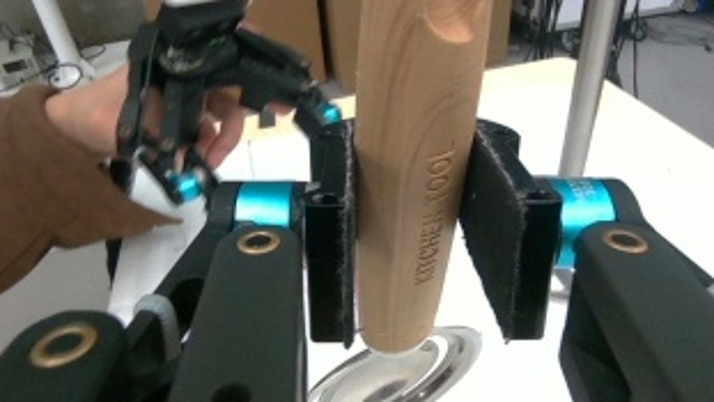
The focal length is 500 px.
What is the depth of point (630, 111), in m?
0.569
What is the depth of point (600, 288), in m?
0.063
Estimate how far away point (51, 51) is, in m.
2.108
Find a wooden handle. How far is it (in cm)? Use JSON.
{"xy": [444, 49], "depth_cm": 8.0}
